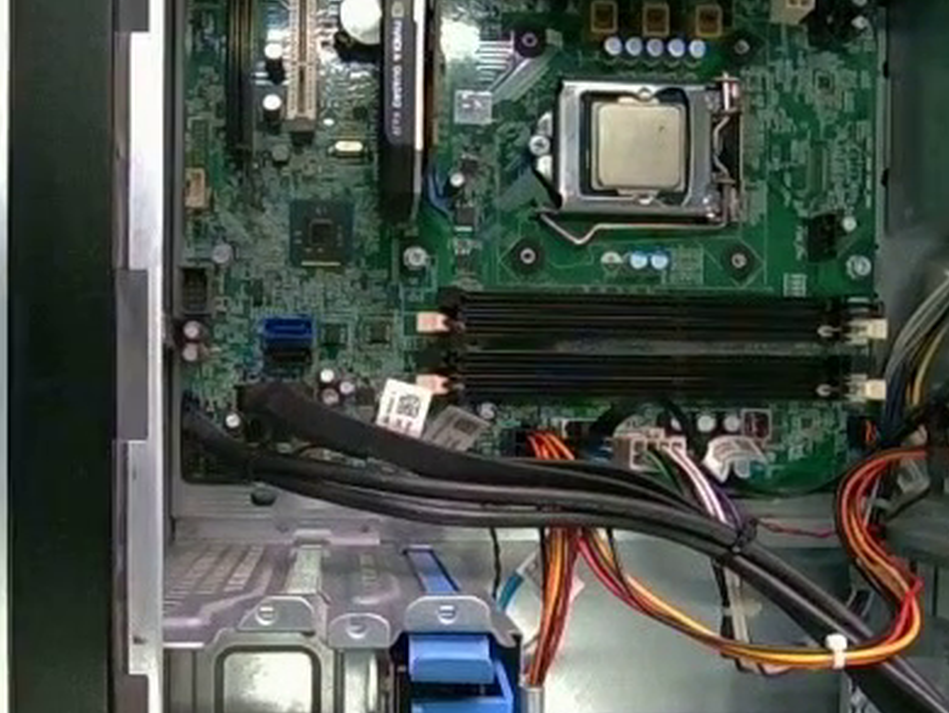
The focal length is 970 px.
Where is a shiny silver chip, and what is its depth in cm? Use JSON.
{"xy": [636, 135], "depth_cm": 32.9}
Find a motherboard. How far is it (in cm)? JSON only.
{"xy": [534, 115], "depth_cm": 33.4}
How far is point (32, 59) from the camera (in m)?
0.172
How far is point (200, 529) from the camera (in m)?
0.340
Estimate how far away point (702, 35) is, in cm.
33.0
